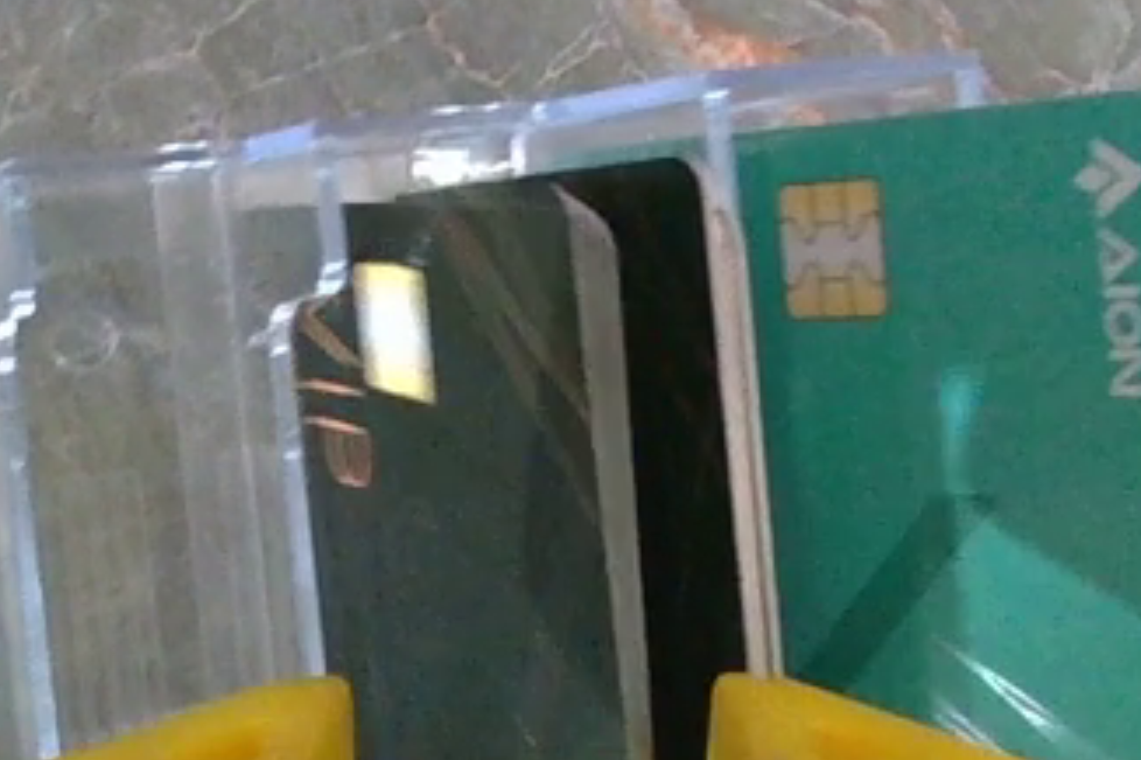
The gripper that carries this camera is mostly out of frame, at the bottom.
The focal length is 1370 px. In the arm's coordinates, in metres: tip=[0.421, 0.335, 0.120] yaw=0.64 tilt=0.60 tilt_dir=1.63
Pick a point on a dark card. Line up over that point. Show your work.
Dark card: at (491, 593)
Where the gripper would land: (528, 730)
Gap right in the image ≈ 0.000 m
Gap up in the image ≈ 0.008 m
Image right, in the arm's axes = (cos(yaw), sin(yaw)) = (cos(0.64), sin(0.64)) = (0.802, 0.597)
Image up, in the arm's axes = (-sin(yaw), cos(yaw)) = (-0.597, 0.802)
Move = gap right × image right + gap up × image up = 0.000 × (0.802, 0.597) + 0.008 × (-0.597, 0.802) = (-0.005, 0.006) m
Goal = tip + move = (0.421, 0.335) + (-0.005, 0.006) = (0.416, 0.341) m
Length of the move = √((-0.005)² + 0.006²) = 0.008 m
Lined up already (within 0.02 m)? 0.008 < 0.02, so yes
